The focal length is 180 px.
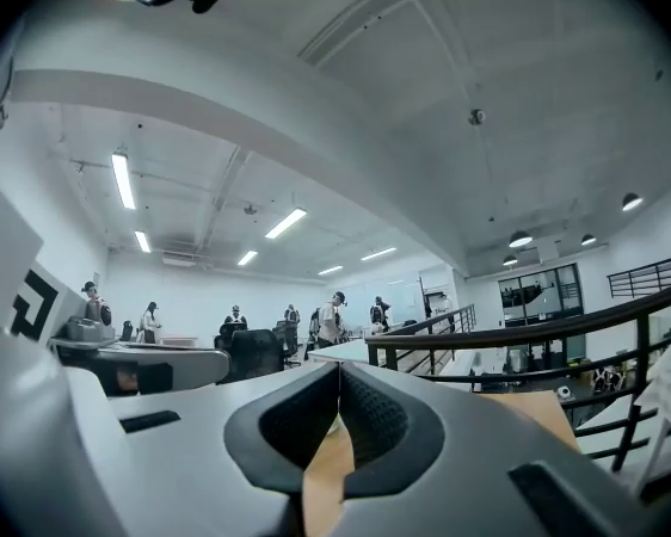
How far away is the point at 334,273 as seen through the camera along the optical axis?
256.78 inches

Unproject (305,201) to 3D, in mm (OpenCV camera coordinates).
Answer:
(-659, -1457, 3759)

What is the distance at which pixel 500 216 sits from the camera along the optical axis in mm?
3552

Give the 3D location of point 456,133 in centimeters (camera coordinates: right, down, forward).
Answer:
(175.4, -202.3, 199.3)

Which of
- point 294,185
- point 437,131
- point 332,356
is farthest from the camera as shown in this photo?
point 294,185

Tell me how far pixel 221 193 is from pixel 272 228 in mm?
1154

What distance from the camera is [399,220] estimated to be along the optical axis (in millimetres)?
1942

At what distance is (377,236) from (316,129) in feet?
15.083

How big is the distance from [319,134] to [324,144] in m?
0.106

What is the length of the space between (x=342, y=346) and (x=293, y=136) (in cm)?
227.2

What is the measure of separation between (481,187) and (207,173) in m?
5.184

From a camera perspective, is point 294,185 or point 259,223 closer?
point 294,185

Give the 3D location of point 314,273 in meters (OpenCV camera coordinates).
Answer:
(-0.755, 0.190, 6.448)

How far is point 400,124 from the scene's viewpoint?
201.2 cm

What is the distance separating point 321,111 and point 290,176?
6.277ft

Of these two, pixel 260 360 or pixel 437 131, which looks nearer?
pixel 260 360

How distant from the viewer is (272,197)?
11.414 ft

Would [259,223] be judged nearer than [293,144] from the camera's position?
No

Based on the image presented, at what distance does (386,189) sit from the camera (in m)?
1.678

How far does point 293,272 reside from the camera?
638.0 centimetres

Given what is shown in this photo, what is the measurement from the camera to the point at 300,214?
2873mm

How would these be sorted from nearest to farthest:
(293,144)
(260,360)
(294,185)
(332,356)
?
(293,144), (260,360), (332,356), (294,185)

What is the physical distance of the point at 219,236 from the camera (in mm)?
4574
